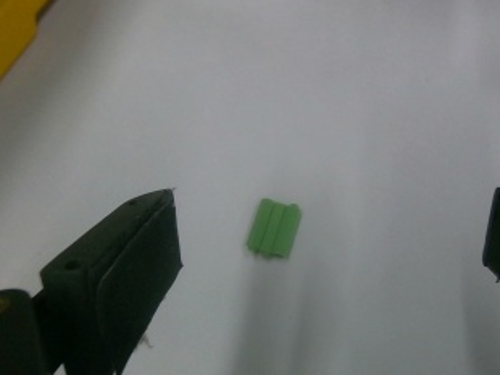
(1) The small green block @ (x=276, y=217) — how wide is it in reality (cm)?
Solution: 1.9
